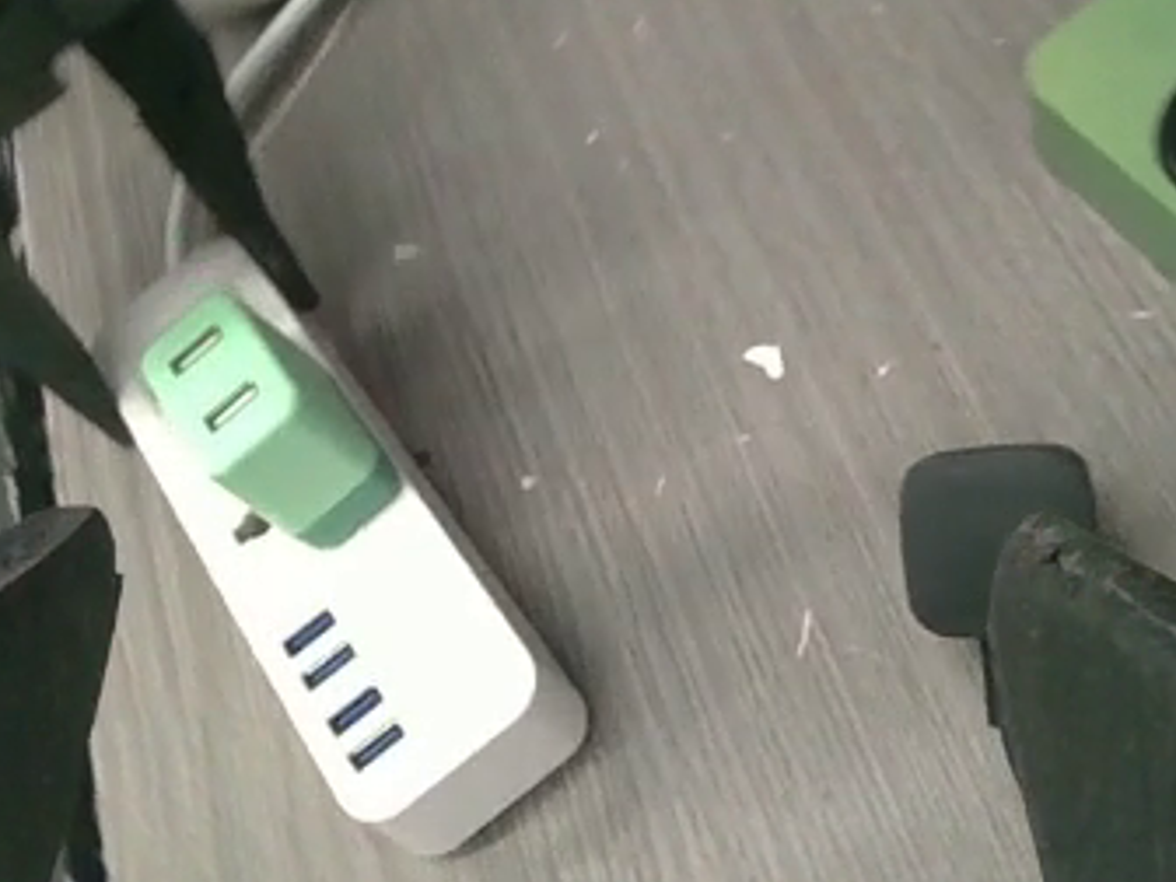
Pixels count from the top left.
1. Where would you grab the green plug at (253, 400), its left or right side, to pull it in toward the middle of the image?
Right.
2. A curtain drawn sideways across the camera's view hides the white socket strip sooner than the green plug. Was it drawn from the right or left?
Right.
